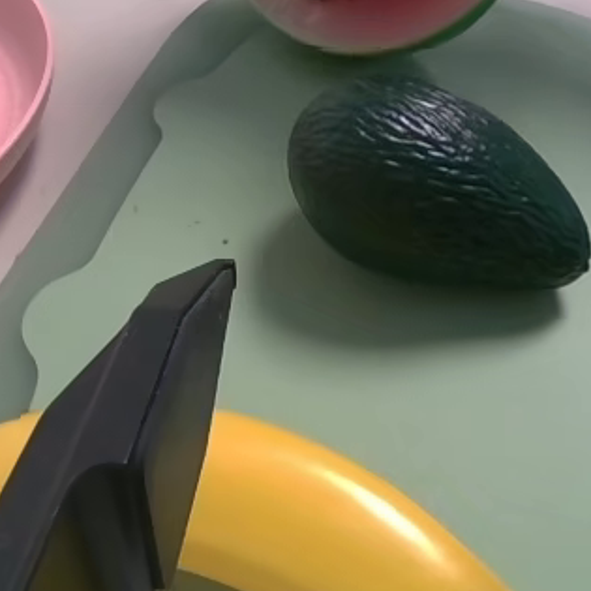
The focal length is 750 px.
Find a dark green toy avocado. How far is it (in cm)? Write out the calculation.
Location: (415, 182)
Endpoints: (291, 139), (589, 238)
Size in pixels = √((589 − 291)² + (238 − 139)²) = 314 px
Physical size ≈ 9.7 cm
Distance from the camera = focal length × physical size / size in pixels = 750 × 9.7 / 314 = 23.2 cm
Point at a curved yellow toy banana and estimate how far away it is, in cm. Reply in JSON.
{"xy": [291, 522], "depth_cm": 15.6}
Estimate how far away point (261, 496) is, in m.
0.159
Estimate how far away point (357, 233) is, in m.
0.222
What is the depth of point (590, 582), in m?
0.186
